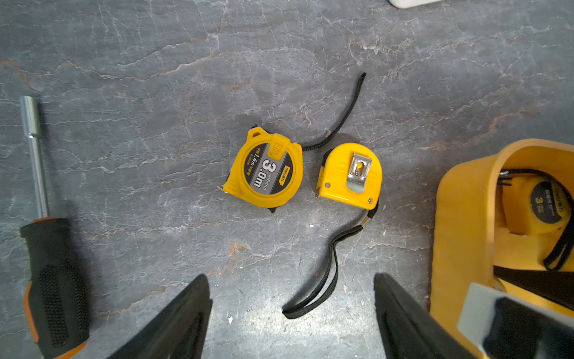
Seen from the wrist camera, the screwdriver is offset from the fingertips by 16.5 cm to the left.
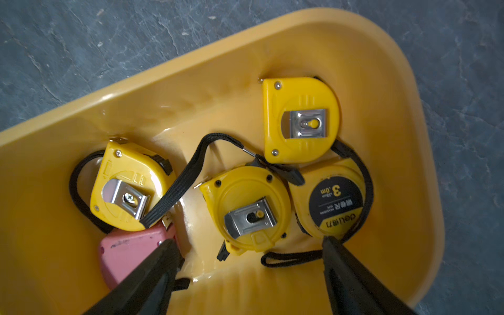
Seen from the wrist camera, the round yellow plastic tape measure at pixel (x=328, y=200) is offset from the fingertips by 5.8 cm to the right.
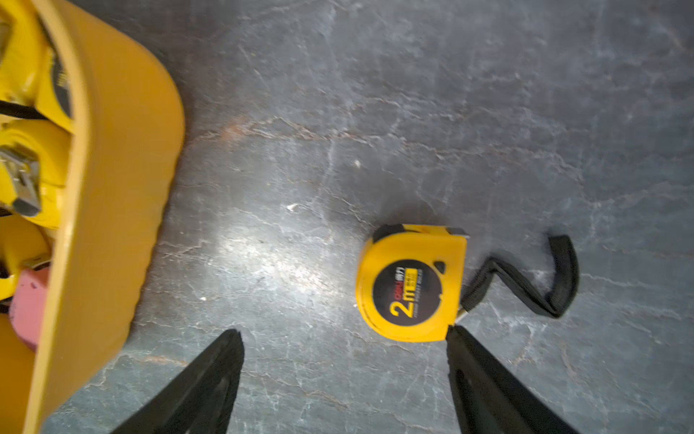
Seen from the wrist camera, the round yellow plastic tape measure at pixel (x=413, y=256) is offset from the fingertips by 3.5 cm to the right.
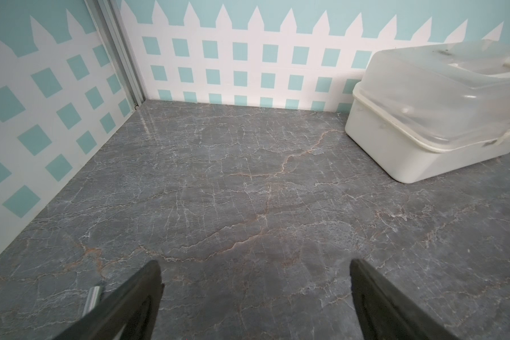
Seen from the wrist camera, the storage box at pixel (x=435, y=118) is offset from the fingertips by 20.6 cm to the right.
